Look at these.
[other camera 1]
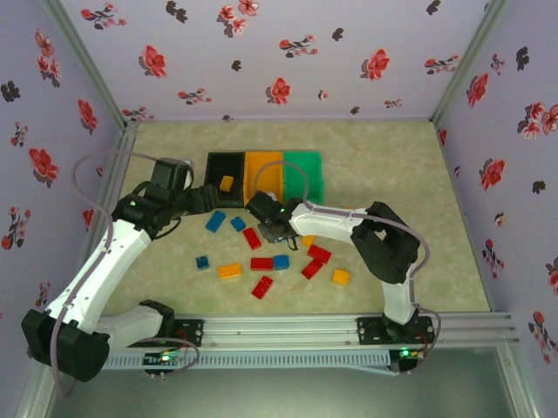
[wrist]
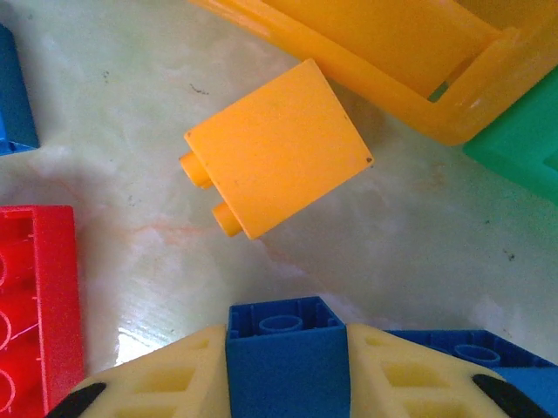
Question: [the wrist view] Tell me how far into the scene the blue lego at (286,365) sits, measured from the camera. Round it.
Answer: 3 inches.

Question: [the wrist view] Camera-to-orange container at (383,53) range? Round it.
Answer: 3 inches.

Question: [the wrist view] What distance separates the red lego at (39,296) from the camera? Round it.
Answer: 3 inches.

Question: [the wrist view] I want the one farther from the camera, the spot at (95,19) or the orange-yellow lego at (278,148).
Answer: The spot at (95,19).

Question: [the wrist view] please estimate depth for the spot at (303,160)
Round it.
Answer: 3 inches.

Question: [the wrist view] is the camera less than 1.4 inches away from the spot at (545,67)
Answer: No.

